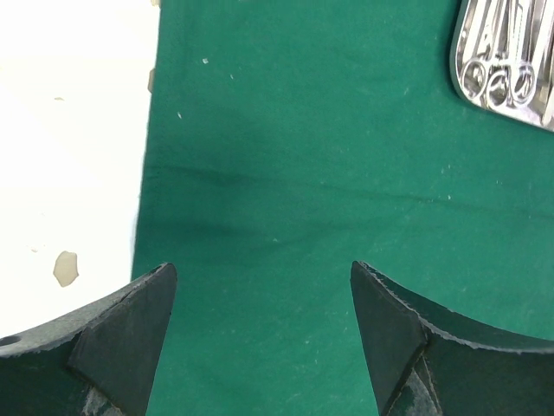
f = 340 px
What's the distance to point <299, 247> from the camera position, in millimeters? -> about 225 mm
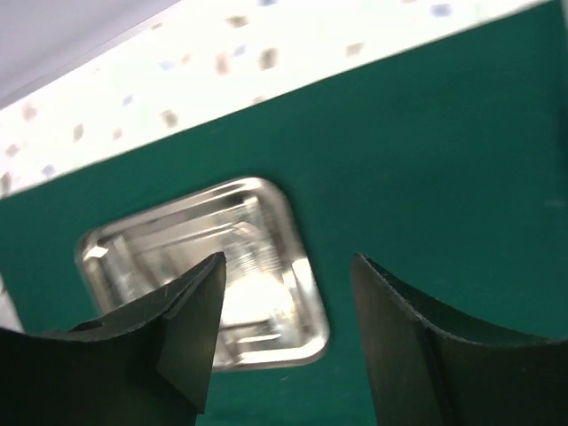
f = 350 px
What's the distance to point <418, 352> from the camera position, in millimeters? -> about 71 mm
